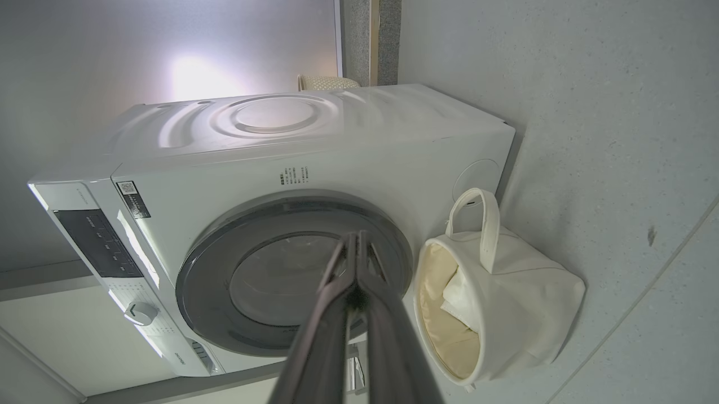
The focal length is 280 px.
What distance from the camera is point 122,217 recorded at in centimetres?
42.9

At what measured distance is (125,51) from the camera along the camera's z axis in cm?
96.8

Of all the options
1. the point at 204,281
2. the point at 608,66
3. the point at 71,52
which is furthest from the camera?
the point at 71,52

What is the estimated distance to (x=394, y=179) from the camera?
50.8 centimetres

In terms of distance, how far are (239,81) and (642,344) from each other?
1381 millimetres

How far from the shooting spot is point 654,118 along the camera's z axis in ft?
1.051

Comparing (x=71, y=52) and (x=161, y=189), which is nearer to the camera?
(x=161, y=189)

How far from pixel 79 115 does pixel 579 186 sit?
155.2 cm

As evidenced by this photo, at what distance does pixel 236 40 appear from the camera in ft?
3.530

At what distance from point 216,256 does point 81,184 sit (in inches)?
8.64

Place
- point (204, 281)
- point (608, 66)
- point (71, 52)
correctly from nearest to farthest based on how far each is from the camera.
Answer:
1. point (608, 66)
2. point (204, 281)
3. point (71, 52)

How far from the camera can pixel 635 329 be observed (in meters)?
0.369

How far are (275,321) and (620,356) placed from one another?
64.4 cm

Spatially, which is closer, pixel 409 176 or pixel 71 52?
pixel 409 176

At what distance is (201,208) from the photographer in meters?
0.455

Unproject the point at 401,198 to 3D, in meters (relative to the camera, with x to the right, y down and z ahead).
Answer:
(0.079, -0.007, 0.532)

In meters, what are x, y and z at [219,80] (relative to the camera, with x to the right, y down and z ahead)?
(-0.574, -0.497, 1.124)

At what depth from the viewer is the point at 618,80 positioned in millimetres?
351

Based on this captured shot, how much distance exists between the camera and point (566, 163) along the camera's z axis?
0.442 metres

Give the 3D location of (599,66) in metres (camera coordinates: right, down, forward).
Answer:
(0.333, -0.188, 0.373)

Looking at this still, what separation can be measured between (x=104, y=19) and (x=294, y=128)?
0.960 meters

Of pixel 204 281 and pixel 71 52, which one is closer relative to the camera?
pixel 204 281

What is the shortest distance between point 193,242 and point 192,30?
3.141 feet
